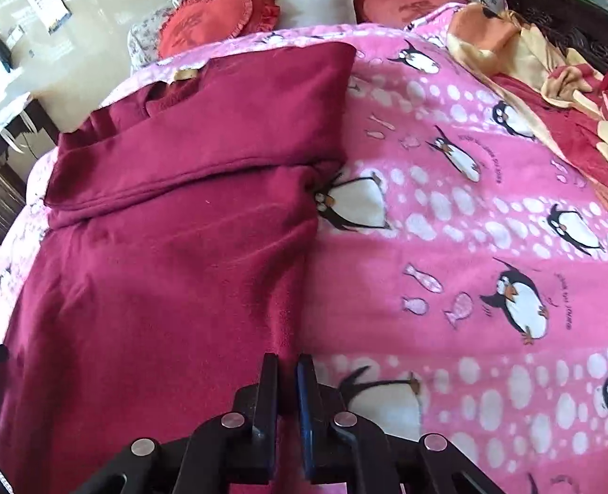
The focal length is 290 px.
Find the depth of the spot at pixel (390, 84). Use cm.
about 24.8 cm
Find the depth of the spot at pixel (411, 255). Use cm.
about 16.2 cm
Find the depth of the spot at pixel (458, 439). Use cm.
about 10.3 cm
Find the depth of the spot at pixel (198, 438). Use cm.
about 6.2 cm
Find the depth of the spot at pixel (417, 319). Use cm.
about 13.9 cm
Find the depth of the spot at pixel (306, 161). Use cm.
about 18.8 cm
